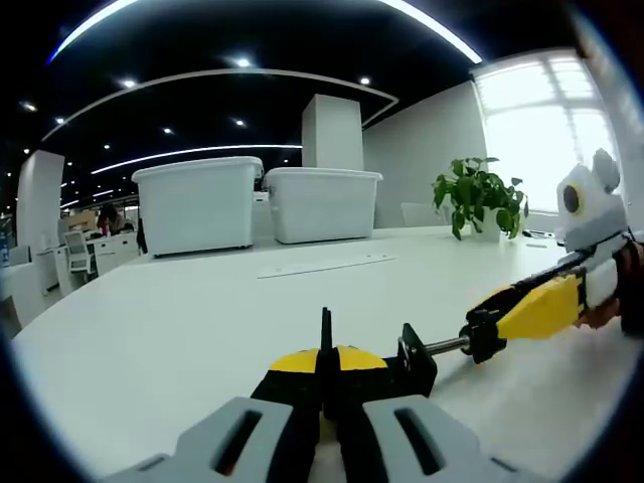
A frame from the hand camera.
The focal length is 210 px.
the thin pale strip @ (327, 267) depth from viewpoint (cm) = 40.0
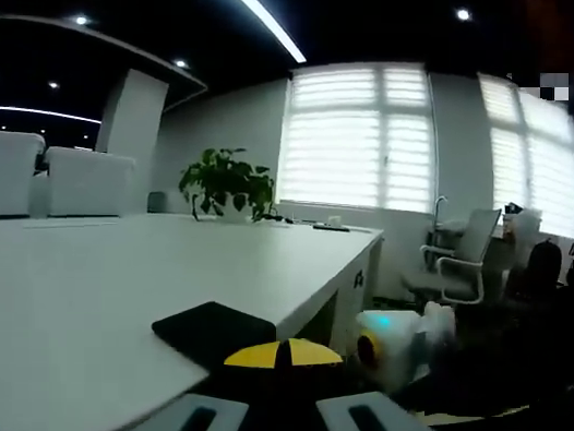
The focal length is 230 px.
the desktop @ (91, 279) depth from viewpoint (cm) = 13.6
